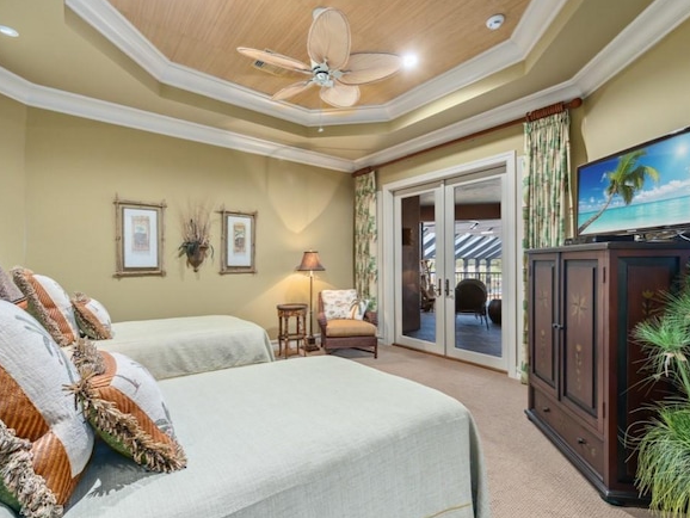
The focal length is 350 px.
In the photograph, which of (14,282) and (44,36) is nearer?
(14,282)

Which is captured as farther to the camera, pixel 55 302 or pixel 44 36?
pixel 44 36

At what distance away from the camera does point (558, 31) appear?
263 centimetres

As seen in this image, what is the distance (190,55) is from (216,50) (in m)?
0.29

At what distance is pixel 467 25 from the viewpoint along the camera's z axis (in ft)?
9.50

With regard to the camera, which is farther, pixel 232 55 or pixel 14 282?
pixel 232 55

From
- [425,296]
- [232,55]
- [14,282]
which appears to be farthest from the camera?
[425,296]

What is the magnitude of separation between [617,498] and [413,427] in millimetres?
1485

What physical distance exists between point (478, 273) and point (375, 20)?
119 inches

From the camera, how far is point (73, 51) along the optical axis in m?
2.67

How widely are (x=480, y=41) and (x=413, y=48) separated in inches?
22.5

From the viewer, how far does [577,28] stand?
2.57 metres

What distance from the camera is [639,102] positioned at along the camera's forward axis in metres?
2.73

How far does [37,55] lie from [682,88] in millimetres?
4695

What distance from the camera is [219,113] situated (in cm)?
386

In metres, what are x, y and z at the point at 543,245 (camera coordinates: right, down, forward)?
(1.93, -0.13, 3.50)

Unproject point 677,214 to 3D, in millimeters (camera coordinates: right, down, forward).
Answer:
(1938, -260, 2128)

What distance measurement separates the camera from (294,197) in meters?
5.15

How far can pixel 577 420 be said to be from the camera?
2.22m

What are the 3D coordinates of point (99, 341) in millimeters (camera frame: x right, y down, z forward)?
(-1771, 599, 2431)

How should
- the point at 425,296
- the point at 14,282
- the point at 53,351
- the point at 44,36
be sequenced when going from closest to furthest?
the point at 53,351 < the point at 14,282 < the point at 44,36 < the point at 425,296

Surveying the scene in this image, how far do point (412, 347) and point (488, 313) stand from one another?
1.27 metres

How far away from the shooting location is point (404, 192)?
528cm
